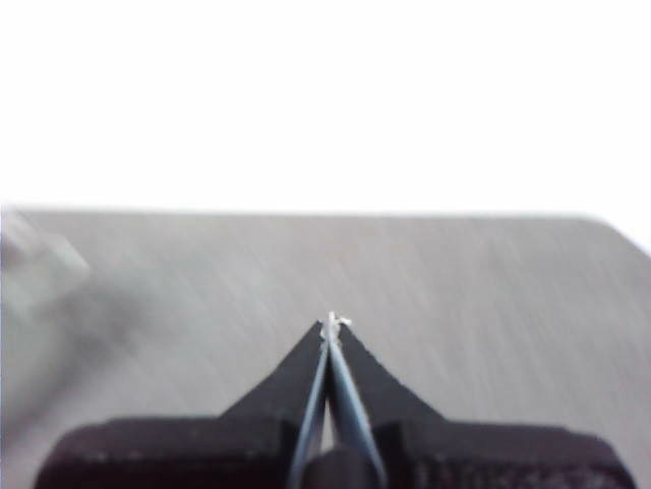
> Measure the straight-line distance from the grey table seen at (426, 294) to the white wall seen at (326, 102). I need it in mm. Tell me briefly.
Somewhere around 333 mm.
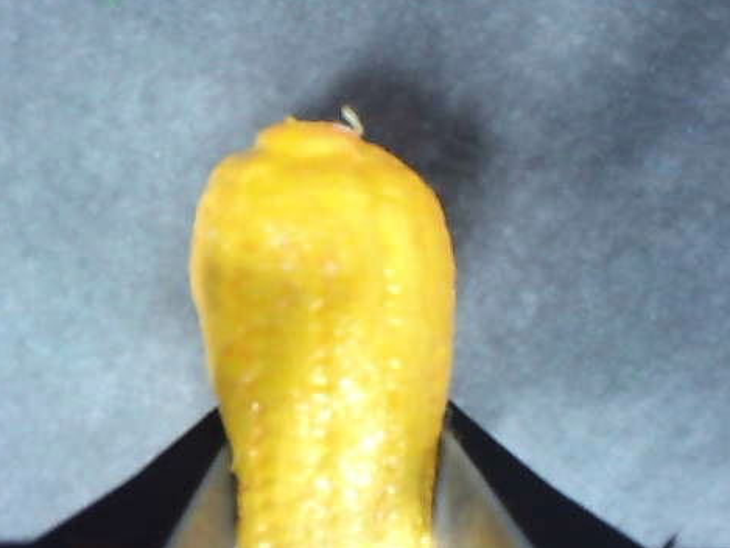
> Measure the straight-line distance from the corn seen at (324, 375) to the spot at pixel (196, 427). I need it in mm. Tell me briefly.
Somewhere around 26 mm.
